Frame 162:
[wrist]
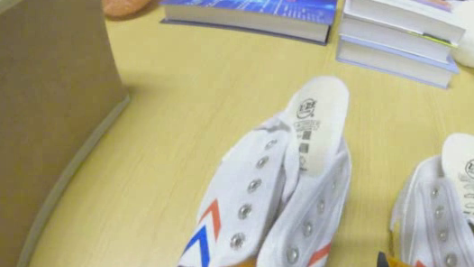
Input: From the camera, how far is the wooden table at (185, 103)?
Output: 29.0 cm.
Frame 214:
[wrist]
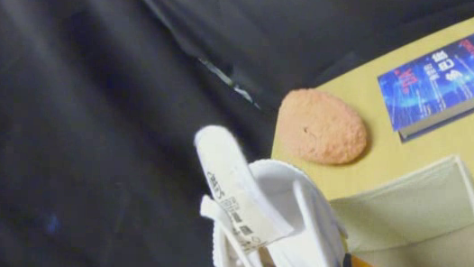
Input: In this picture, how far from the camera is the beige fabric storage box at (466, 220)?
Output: 23.8 cm.
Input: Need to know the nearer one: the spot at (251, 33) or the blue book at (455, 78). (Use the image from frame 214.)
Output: The blue book at (455, 78).
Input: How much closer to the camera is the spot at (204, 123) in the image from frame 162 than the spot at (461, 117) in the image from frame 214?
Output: 8.2 cm.
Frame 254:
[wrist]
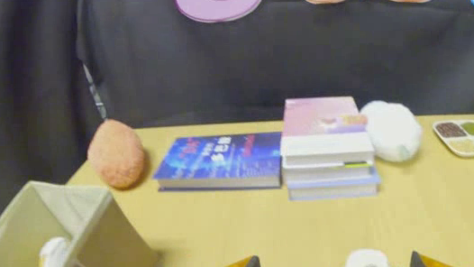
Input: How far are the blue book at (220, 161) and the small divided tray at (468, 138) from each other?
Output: 58.6 cm.
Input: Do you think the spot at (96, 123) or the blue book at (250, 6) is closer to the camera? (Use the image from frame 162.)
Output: The spot at (96, 123).
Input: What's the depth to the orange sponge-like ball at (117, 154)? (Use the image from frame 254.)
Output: 63.5 cm.
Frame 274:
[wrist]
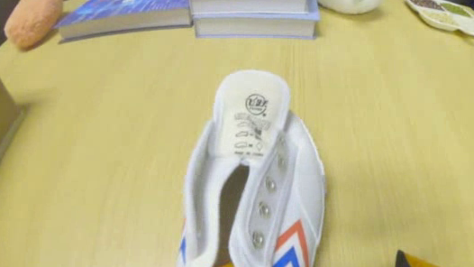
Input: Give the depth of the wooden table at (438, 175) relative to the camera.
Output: 21.5 cm.
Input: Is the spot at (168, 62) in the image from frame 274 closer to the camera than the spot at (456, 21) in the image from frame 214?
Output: Yes.
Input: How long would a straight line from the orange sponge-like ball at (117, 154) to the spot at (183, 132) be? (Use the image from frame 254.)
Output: 23.5 cm.
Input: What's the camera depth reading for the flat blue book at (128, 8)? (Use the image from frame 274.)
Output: 42.8 cm.
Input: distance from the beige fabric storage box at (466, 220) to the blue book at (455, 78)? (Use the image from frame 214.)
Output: 27.6 cm.
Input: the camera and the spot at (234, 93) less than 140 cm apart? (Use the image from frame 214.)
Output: Yes.
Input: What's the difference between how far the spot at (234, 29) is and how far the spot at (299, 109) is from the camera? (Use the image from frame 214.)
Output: 25.4 cm.
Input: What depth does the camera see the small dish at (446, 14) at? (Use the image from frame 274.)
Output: 44.7 cm.
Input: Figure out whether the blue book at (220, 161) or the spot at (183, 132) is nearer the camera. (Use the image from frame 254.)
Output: The blue book at (220, 161).
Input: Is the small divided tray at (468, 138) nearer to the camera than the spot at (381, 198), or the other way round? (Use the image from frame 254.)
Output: The spot at (381, 198).
